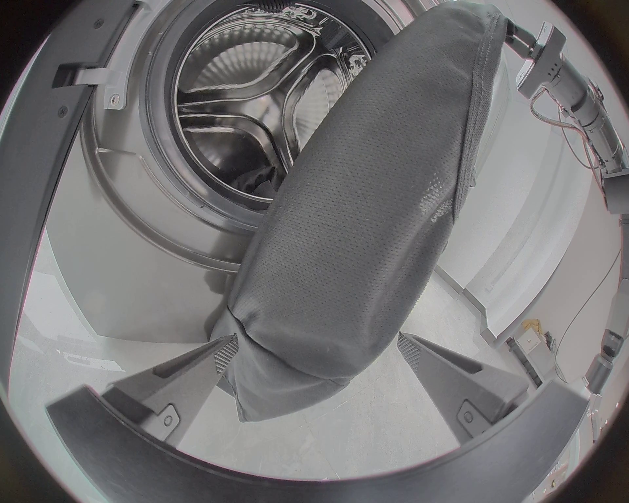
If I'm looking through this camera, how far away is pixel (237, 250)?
20.9 cm
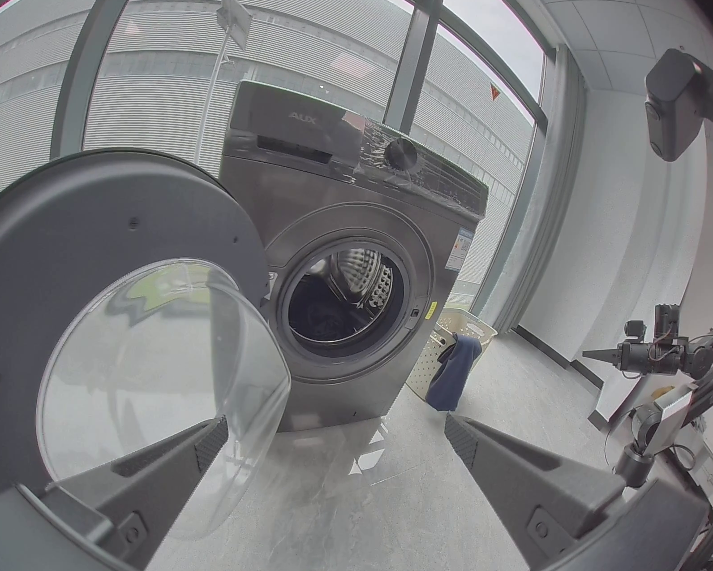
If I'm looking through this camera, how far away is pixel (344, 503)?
46.7 cm
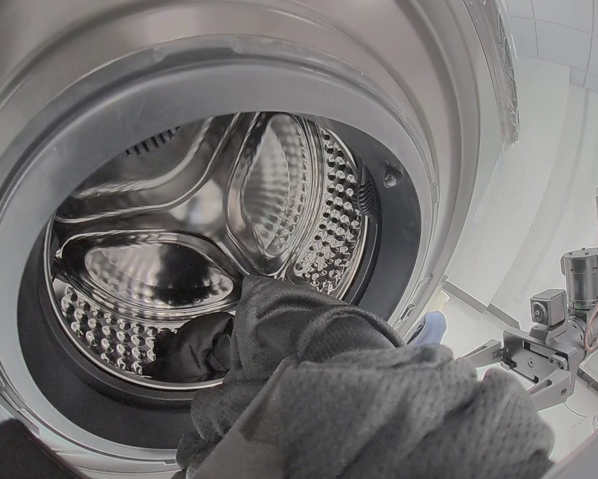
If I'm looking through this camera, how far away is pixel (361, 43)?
7.2 cm
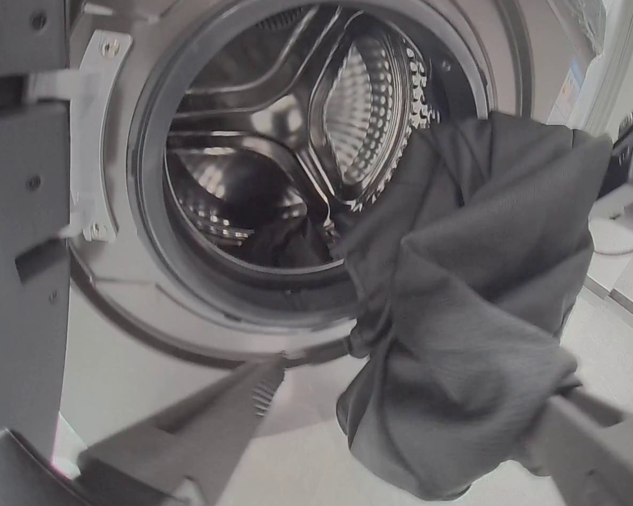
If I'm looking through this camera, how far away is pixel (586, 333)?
98.8 cm
